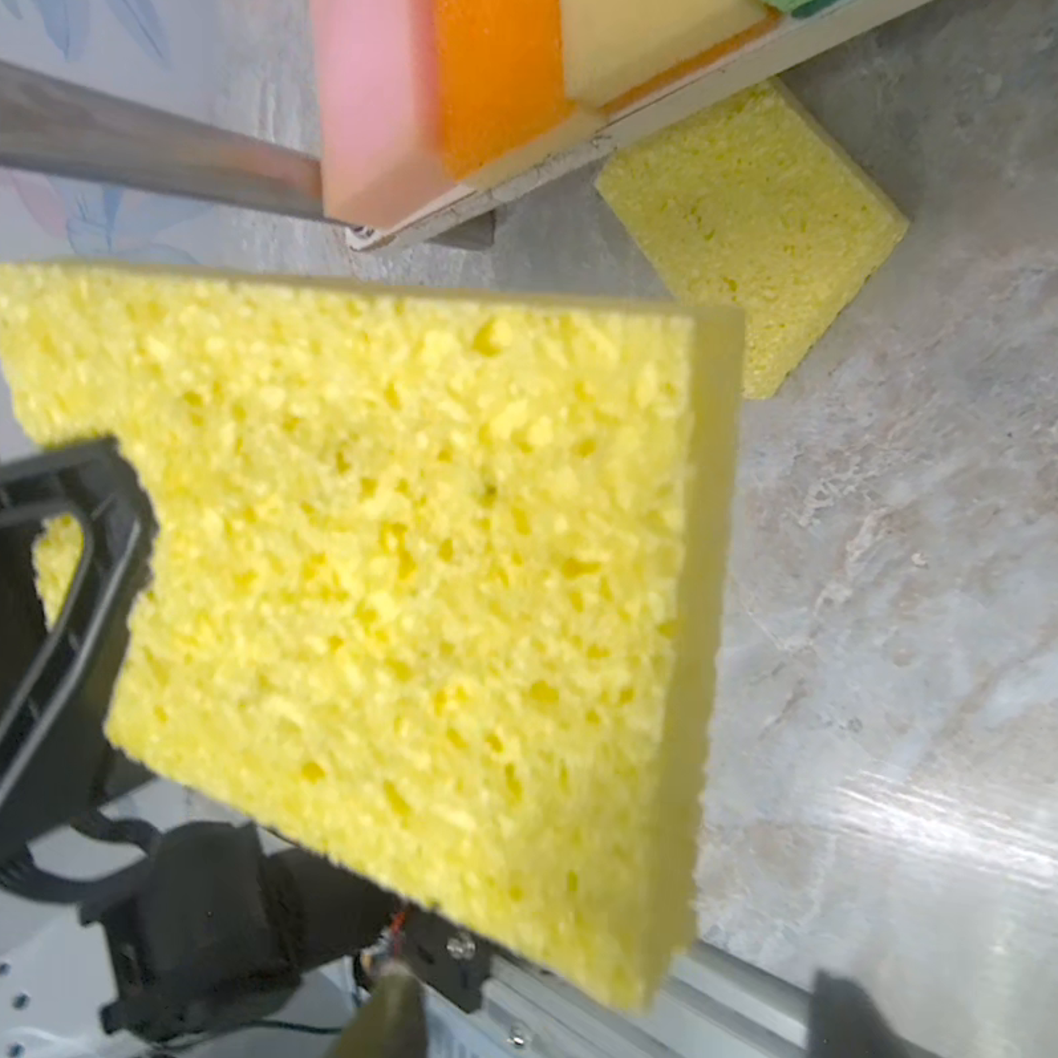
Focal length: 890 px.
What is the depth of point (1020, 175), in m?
0.273
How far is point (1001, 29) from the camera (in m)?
0.275
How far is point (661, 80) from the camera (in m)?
0.283
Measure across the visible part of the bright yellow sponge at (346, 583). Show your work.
Physical span ≈ 7.6 cm
Opposite edges: (326, 854), (368, 288)
Apparent span = sqrt((368 - 326)^2 + (854 - 288)^2) = 568 px
